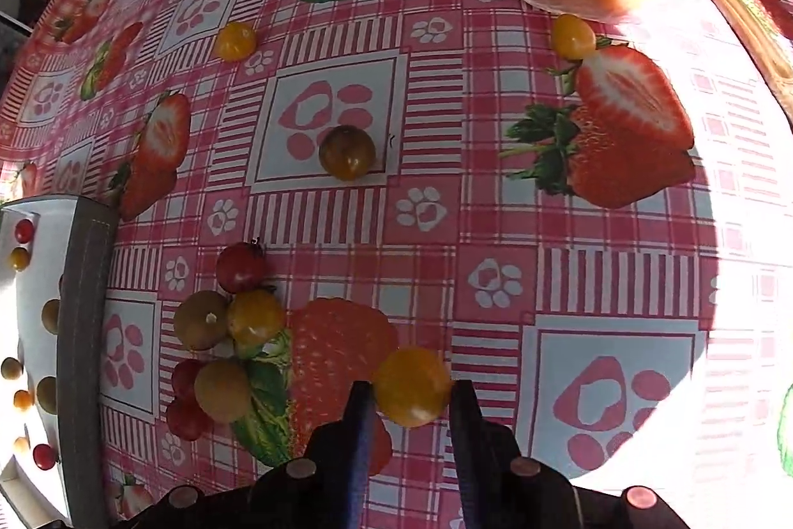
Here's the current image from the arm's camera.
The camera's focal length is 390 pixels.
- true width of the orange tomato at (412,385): 2.3 cm
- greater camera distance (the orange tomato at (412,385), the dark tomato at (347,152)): the dark tomato
